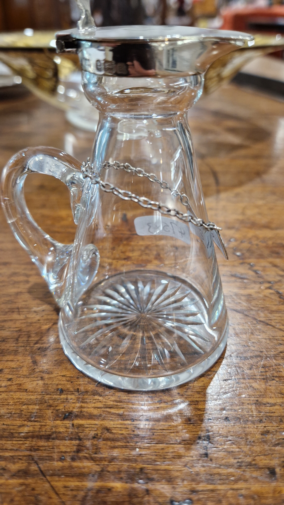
Question: So how far away from us is the silver chain in this picture? Reply in plain English.
Answer: The camera's distance to the silver chain comes out to 222 mm.

Question: What's the overall length of the glass neck? Reply in plain English.
Answer: Measured end to end, the glass neck is approximately 39 mm.

Question: Estimate the camera's range to the glass neck. Reply in plain English.
Answer: The range from the camera to the glass neck is 206 mm.

